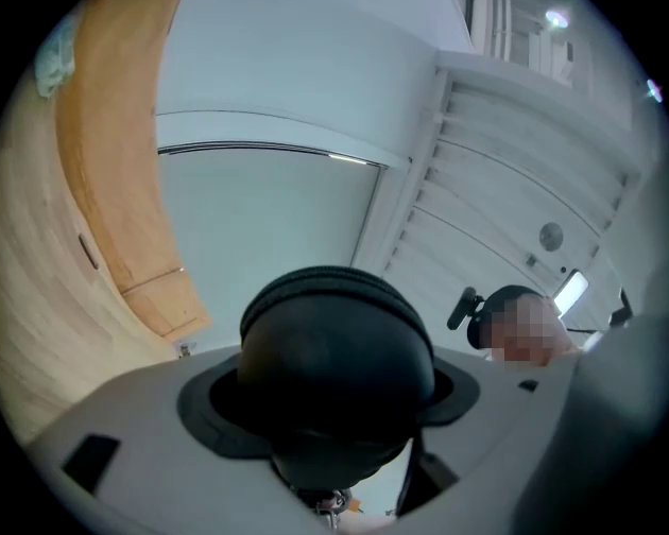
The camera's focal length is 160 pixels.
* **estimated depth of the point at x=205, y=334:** 41.2 inches.
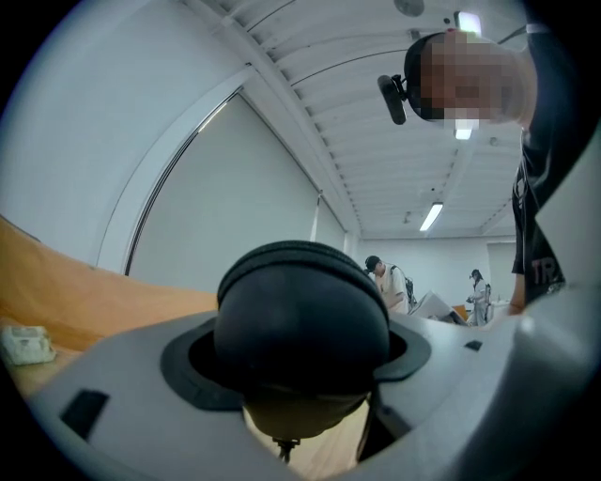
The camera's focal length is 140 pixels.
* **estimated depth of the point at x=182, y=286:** 23.5 inches.
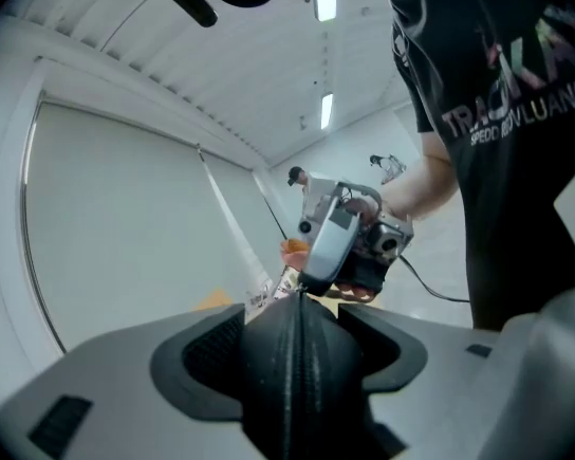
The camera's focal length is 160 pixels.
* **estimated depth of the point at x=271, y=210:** 140.0 inches.
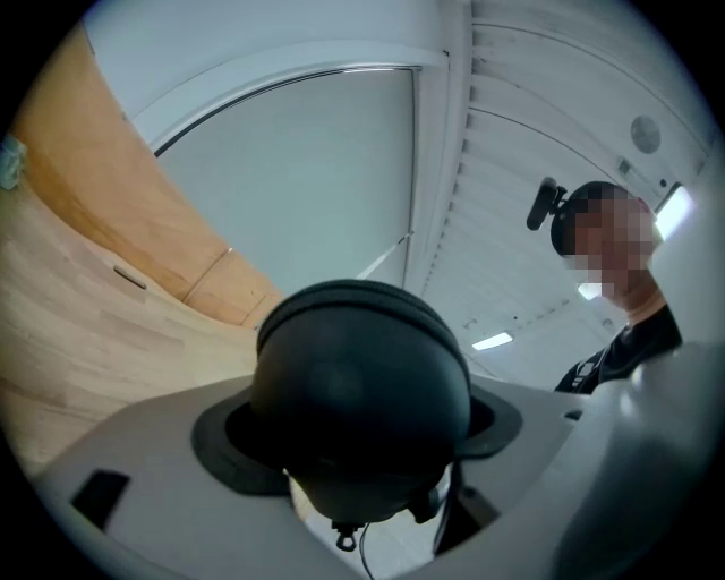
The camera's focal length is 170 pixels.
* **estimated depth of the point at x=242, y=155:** 19.5 inches.
